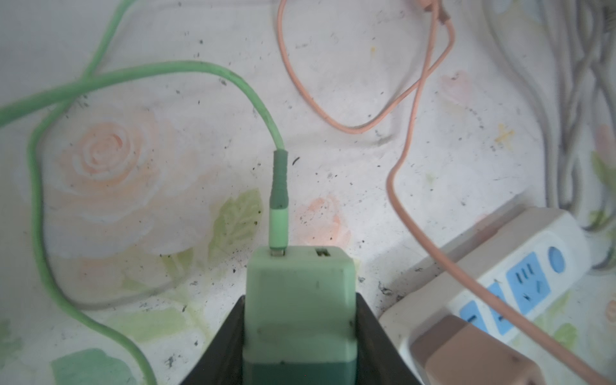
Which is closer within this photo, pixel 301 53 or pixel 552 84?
pixel 301 53

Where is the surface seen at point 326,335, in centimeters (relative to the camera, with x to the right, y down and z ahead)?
(0.9, 4.9, 7.5)

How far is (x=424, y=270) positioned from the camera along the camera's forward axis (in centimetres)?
17.8

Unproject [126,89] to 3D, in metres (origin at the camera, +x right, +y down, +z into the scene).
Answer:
(-0.116, -0.060, 0.144)

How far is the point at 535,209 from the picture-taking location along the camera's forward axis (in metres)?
0.195

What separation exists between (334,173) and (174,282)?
0.131 meters

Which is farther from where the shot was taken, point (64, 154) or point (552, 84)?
point (552, 84)

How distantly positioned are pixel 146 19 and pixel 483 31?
29.5 centimetres

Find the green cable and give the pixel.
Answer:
(233,76)

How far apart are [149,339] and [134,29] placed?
0.192 meters

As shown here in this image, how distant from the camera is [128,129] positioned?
14.2 centimetres

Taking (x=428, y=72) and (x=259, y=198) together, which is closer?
(x=259, y=198)

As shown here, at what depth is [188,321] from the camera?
14.1 centimetres

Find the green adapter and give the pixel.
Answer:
(297, 293)

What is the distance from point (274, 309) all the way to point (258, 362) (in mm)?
17

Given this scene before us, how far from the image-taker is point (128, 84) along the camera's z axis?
0.474ft

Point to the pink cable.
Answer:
(392, 187)

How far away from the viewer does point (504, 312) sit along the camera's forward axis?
0.511 feet

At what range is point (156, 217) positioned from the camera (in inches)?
5.58

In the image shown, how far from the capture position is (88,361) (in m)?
0.129
